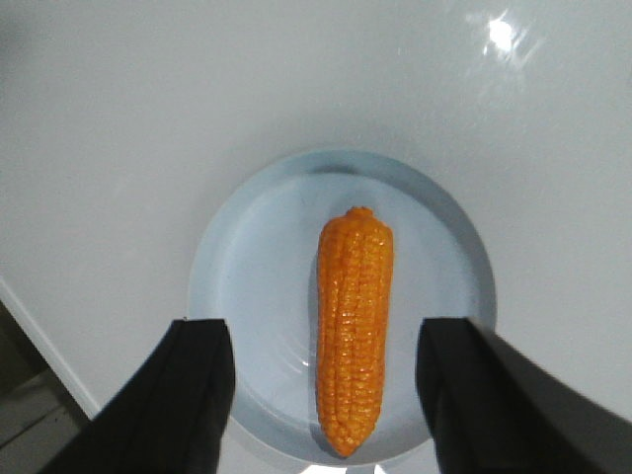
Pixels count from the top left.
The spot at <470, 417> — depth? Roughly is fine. The depth is 8 cm.
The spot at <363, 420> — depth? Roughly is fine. The depth is 27 cm.
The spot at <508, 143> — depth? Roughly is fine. The depth is 30 cm.
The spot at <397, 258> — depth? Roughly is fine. The depth is 30 cm.
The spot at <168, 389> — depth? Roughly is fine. The depth is 9 cm.
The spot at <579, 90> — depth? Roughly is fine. The depth is 30 cm.
